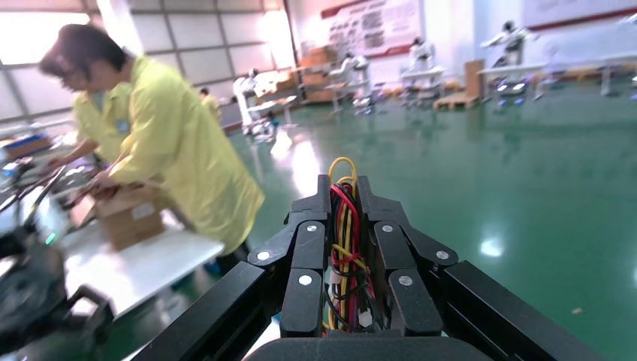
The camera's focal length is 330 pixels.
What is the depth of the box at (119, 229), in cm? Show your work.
Actual span: about 26.3 cm
Endpoints: (114, 197), (123, 248)
Apparent span = sqrt((123 - 114)^2 + (248 - 197)^2) = 52 px
Distance from the camera = focal length * actual span / apparent span = 330 * 26.3 / 52 = 166.9 cm
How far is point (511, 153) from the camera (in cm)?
353.0
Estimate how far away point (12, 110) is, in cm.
468.4
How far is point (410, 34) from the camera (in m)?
6.928
